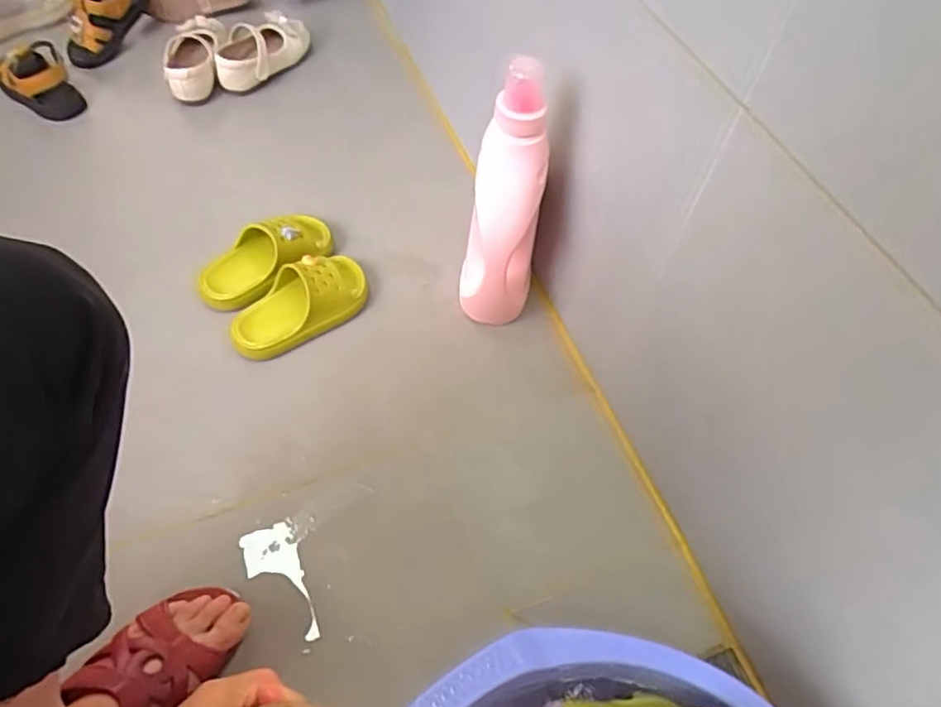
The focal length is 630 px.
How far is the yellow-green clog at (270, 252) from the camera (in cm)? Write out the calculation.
Edge pixels: (201, 299), (324, 222)
Physical size ≈ 18.3 cm
Size in the image = √((324 - 201)² + (299 - 222)²) = 145 px
Distance = focal length × physical size / size in the image = 630 × 18.3 / 145 = 79.5 cm
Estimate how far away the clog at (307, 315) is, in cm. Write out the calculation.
Edge pixels: (230, 336), (363, 269)
Physical size ≈ 17.7 cm
Size in the image = √((363 - 230)² + (336 - 269)²) = 149 px
Distance = focal length × physical size / size in the image = 630 × 17.7 / 149 = 74.8 cm
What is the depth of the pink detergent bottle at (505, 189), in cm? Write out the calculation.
Edge pixels: (527, 55), (486, 323)
Physical size ≈ 29.2 cm
Size in the image = √((527 - 486)² + (323 - 55)²) = 271 px
Distance = focal length × physical size / size in the image = 630 × 29.2 / 271 = 67.9 cm
